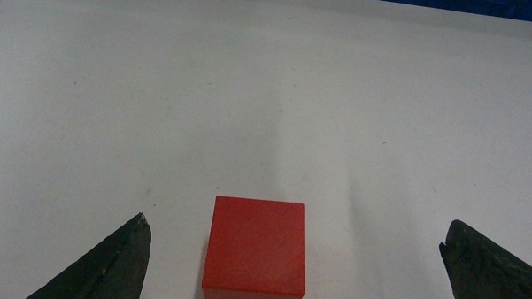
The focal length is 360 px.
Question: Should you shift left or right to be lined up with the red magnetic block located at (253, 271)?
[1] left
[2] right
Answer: [1]

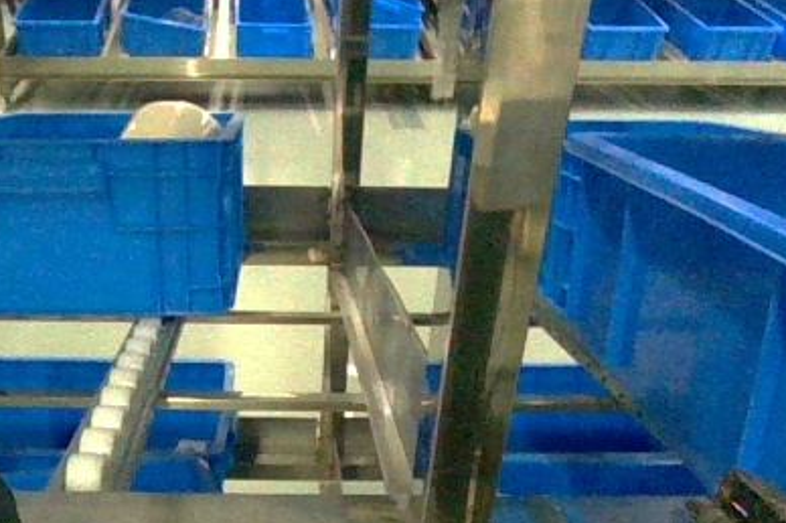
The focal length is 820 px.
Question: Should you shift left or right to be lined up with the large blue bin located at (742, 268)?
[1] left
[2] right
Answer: [2]

